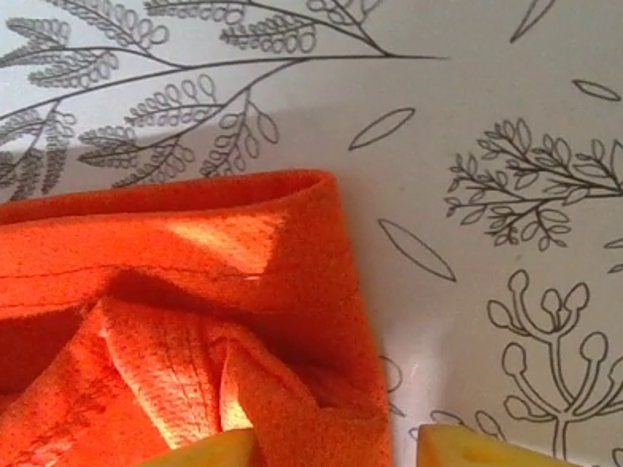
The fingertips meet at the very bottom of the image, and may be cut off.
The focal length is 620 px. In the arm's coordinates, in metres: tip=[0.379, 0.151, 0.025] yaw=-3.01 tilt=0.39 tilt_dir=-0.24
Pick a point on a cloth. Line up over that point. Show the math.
Cloth: pixel (19, 350)
Where the gripper would land: (342, 457)
Gap right in the picture ≈ -0.066 m
Gap up in the picture ≈ 0.005 m
Picture right, in the arm's axes = (cos(yaw), sin(yaw)) = (cos(-3.01), sin(-3.01)) = (-0.991, -0.131)
Picture up, in the arm's axes = (-sin(yaw), cos(yaw)) = (0.131, -0.991)
Move = gap right * picture right + gap up * picture up = -0.066 * (-0.991, -0.131) + 0.005 * (0.131, -0.991) = (0.066, 0.004) m
Goal = tip + move = (0.379, 0.151) + (0.066, 0.004) = (0.445, 0.155) m
Distance to move = sqrt(0.066^2 + 0.004^2) = 0.066 m
Lined up already (within 0.02 m)? 0.066 >= 0.02, so no
